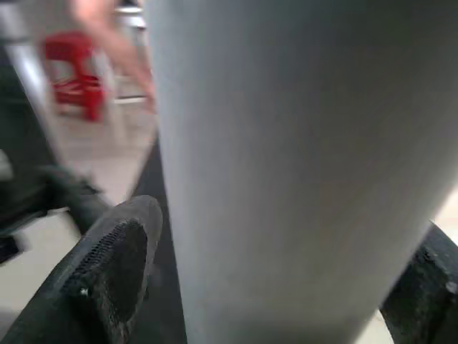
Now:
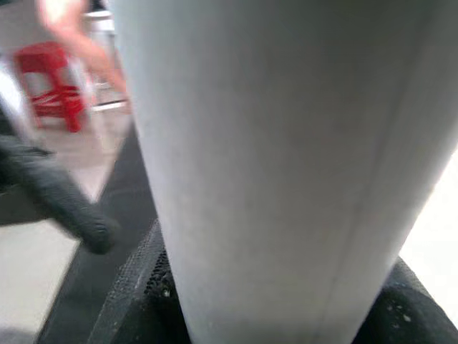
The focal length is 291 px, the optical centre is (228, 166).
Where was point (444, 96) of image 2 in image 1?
out of view
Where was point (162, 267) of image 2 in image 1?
on the gripper
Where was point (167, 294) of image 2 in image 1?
on the gripper
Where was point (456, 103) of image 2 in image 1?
out of view
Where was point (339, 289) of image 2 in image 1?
out of view
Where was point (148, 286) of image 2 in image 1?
on the gripper
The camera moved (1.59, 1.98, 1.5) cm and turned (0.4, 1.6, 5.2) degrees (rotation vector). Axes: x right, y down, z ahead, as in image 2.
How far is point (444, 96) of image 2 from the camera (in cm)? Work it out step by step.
In image 1: out of view, so can't triangulate
Estimated depth ≈ 3.8 cm
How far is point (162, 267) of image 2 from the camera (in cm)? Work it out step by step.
In image 1: it moves with the camera, so can't triangulate
Estimated depth ≈ 6.2 cm
